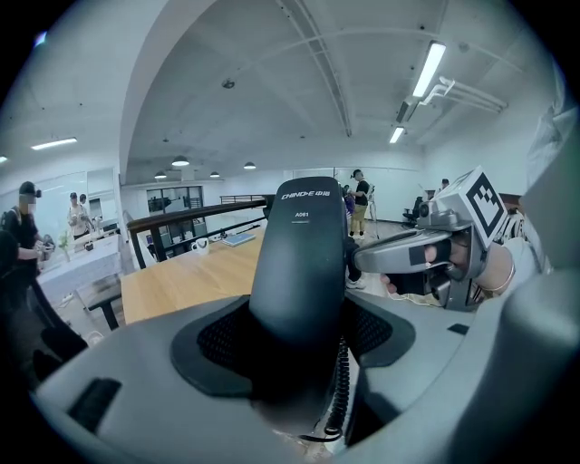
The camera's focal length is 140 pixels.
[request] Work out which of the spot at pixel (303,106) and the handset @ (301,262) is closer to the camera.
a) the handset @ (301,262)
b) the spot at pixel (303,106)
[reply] a
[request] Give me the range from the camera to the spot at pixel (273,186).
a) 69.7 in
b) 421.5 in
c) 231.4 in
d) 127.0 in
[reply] c
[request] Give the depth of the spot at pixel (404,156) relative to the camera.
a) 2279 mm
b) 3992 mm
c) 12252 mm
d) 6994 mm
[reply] b
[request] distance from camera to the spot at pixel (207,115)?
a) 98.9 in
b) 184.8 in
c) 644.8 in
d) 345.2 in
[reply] a
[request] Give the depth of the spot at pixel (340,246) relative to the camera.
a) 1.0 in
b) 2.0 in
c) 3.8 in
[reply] c
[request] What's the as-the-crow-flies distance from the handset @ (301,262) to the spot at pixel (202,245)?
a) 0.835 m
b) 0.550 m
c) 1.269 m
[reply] a
